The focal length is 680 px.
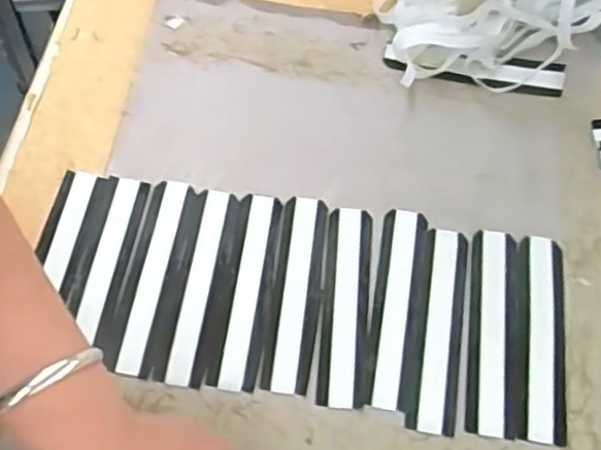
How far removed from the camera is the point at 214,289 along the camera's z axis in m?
0.46

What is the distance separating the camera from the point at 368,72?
0.54 metres

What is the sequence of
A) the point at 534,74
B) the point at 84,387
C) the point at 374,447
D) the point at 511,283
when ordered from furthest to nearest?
1. the point at 534,74
2. the point at 511,283
3. the point at 374,447
4. the point at 84,387

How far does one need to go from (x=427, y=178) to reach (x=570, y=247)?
0.361ft

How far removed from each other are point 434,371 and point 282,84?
0.25m

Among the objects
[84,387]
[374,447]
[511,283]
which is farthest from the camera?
[511,283]

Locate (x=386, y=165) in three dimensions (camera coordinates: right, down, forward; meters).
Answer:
(0.063, -0.044, 0.502)

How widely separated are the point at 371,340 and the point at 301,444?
0.266 ft

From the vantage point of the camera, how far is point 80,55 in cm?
54.4

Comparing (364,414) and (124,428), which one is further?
(364,414)

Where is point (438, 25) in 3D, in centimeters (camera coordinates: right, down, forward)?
(10.2, -14.8, 50.6)

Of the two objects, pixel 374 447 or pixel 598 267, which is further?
pixel 598 267

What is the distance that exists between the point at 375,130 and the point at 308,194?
74mm

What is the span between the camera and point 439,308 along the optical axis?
1.527ft

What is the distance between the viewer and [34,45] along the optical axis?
3.282 feet

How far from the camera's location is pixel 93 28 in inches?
21.72

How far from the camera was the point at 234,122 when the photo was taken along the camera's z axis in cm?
51.9

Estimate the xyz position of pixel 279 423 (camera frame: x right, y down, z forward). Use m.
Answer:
(-0.013, 0.125, 0.429)

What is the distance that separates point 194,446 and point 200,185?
20.4 centimetres

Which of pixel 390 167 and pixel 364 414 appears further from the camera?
pixel 390 167

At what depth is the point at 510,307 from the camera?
461 mm

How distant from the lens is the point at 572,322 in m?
0.45

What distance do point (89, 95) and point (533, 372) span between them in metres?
0.38
